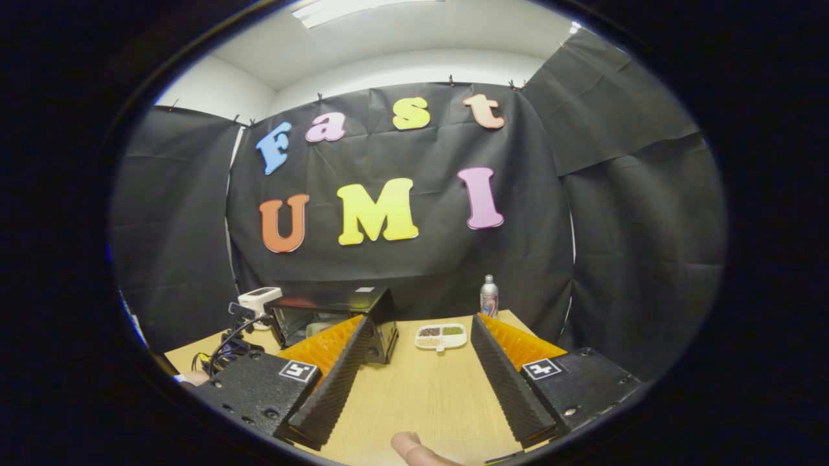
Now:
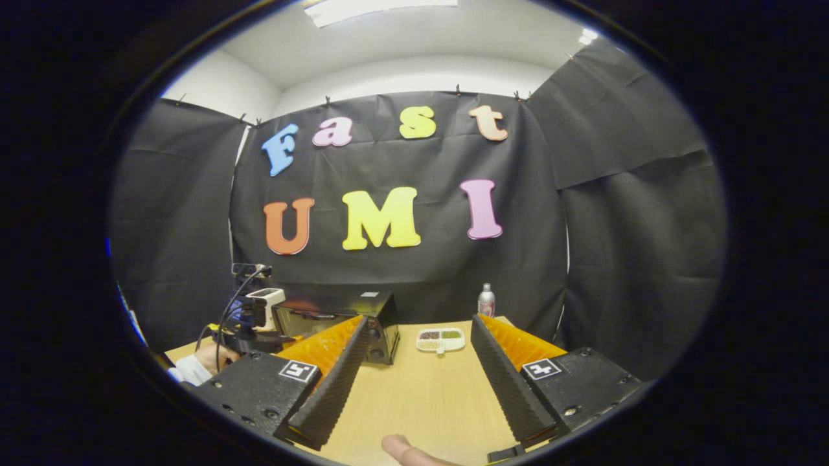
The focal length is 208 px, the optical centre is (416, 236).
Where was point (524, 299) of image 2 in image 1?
[530, 291]
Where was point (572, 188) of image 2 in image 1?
[574, 174]
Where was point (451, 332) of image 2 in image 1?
[453, 328]
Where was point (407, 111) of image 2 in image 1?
[400, 103]
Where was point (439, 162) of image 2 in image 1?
[435, 152]
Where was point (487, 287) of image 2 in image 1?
[489, 279]
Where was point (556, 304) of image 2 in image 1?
[563, 295]
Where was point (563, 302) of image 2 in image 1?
[571, 293]
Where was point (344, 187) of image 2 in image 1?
[339, 181]
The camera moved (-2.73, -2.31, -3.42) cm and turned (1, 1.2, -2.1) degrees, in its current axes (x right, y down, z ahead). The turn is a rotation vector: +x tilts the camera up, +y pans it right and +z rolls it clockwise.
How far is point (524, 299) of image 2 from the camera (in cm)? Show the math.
In image 1: (530, 291)
Lens distortion: too large to triangulate
Depth by eye ≈ 82.1 cm
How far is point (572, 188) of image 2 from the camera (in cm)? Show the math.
In image 1: (574, 174)
Lens distortion: too large to triangulate
Depth by eye ≈ 73.5 cm
